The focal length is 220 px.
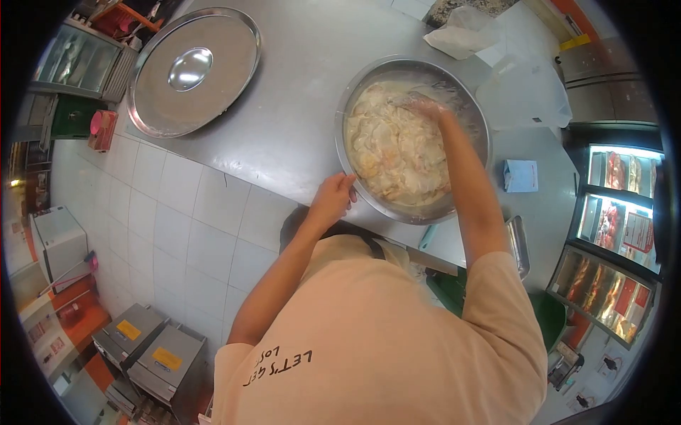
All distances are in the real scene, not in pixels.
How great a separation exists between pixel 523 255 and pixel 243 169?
3.224 feet

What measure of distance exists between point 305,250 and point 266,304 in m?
0.114

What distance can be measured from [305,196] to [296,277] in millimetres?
248

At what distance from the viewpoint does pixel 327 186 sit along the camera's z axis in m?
0.391

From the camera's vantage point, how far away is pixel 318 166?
547 millimetres

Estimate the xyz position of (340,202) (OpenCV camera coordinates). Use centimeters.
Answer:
(0.6, -2.1, 37.8)

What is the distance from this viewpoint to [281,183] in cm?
53.3

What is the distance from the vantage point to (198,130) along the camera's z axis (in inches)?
18.93

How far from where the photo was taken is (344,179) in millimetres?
400

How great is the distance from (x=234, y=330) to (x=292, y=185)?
36.2 cm

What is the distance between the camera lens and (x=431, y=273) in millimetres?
1489

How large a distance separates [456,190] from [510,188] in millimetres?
412

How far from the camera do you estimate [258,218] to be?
135.7 cm

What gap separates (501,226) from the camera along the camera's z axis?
265 mm

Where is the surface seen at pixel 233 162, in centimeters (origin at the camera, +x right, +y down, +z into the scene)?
(-27.1, -13.6, 51.7)

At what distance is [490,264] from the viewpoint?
8.96 inches

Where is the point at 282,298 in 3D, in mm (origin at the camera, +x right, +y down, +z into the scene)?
(-88, 138, 329)
